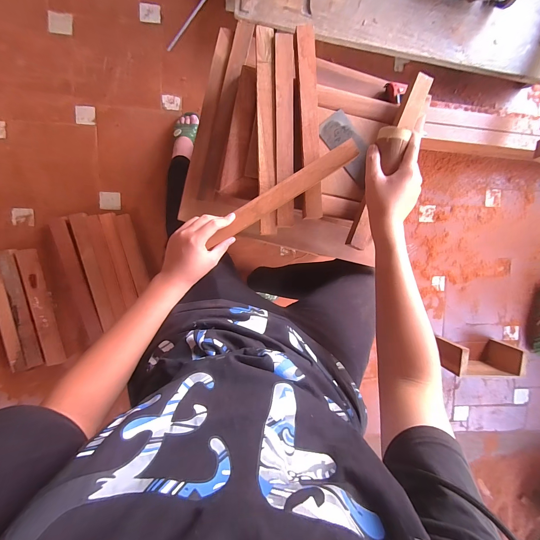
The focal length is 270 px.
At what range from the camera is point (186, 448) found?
22.9 cm

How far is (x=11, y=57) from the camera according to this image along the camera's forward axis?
37.82 inches

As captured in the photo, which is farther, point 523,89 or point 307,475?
point 523,89

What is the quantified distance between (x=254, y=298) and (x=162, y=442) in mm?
270

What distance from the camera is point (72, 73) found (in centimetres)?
98.7

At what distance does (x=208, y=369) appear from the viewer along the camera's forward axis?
0.969 ft

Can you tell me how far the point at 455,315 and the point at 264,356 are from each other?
1.224 metres

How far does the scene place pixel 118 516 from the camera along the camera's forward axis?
0.180 metres

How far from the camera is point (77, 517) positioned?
0.173 metres

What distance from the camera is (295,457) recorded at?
257 mm

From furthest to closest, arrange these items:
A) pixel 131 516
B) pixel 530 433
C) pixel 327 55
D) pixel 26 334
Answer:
pixel 530 433, pixel 327 55, pixel 26 334, pixel 131 516

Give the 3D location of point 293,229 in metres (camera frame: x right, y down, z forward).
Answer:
(0.053, -0.091, 0.604)

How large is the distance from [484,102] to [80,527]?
5.606 ft

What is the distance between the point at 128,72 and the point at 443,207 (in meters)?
1.368

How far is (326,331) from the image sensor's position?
0.454m

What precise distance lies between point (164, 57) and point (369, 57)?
0.798m

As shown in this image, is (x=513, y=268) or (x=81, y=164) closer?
(x=81, y=164)

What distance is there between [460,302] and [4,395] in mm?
1914

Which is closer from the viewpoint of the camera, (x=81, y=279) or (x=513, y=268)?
(x=81, y=279)

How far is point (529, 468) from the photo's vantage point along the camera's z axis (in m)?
1.328

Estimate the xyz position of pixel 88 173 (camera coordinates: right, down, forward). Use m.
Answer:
(-0.673, -0.356, 0.990)

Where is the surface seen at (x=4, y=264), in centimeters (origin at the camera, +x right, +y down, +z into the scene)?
(-95.0, -1.8, 95.6)

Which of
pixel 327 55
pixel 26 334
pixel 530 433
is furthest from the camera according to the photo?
pixel 530 433
